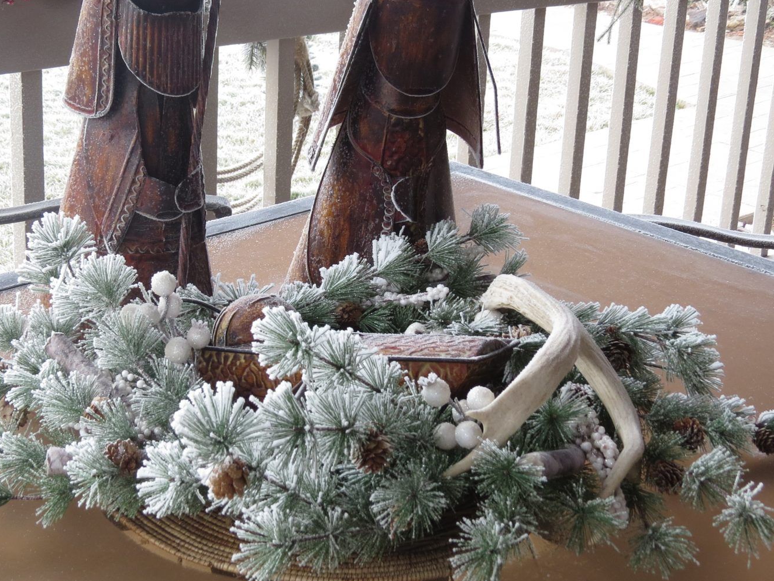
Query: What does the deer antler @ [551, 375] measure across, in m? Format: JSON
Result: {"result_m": 0.18}
